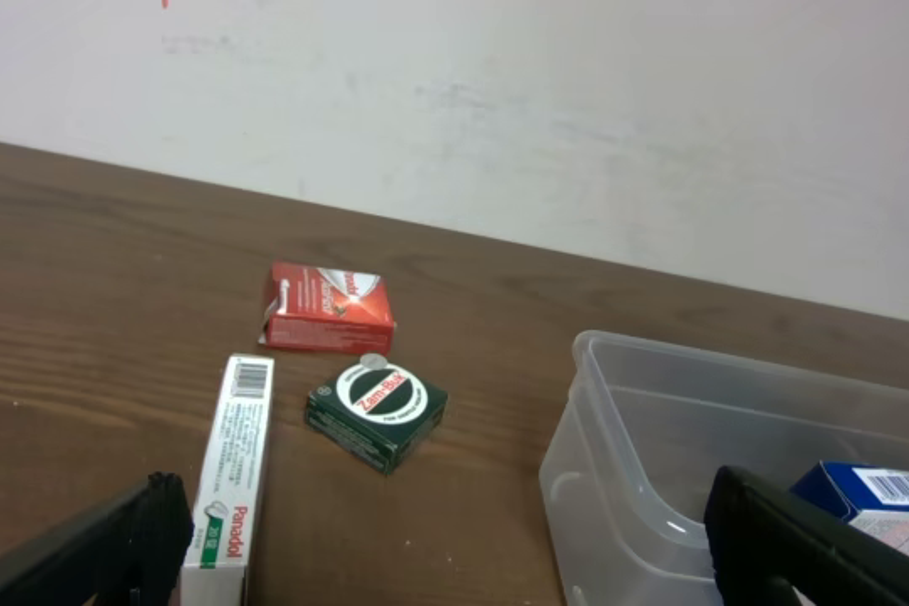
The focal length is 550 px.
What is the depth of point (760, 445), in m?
0.33
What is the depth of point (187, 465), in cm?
28.7
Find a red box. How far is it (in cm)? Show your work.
Location: (327, 305)
Edges: (268, 303), (393, 318)
Apparent size = √((393 − 268)² + (318 − 303)²) = 126 px
Real size ≈ 8.8 cm
Distance = focal length × real size / apparent size = 550 × 8.8 / 126 = 38.4 cm
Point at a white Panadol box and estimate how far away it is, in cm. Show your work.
Location: (231, 480)
Edges: (200, 477), (260, 487)
Apparent size = √((260 − 200)² + (487 − 477)²) = 61 px
Real size ≈ 2.5 cm
Distance = focal length × real size / apparent size = 550 × 2.5 / 61 = 22.5 cm
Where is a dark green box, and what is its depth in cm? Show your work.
Location: (376, 409)
Edges: (333, 380), (422, 438)
Apparent size = √((422 − 333)² + (438 − 380)²) = 106 px
Real size ≈ 6.4 cm
Distance = focal length × real size / apparent size = 550 × 6.4 / 106 = 33.2 cm
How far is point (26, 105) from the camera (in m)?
0.53
